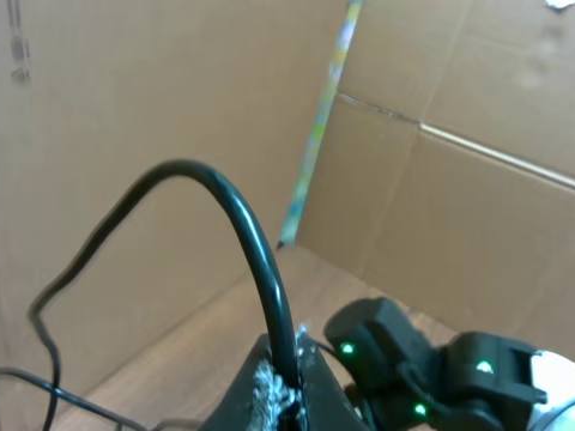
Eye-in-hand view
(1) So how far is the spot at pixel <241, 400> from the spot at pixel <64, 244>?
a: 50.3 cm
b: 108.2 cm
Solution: a
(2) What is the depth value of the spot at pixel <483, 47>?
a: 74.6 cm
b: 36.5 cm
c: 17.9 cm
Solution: a
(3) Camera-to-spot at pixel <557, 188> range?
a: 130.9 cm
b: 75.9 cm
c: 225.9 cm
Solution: b
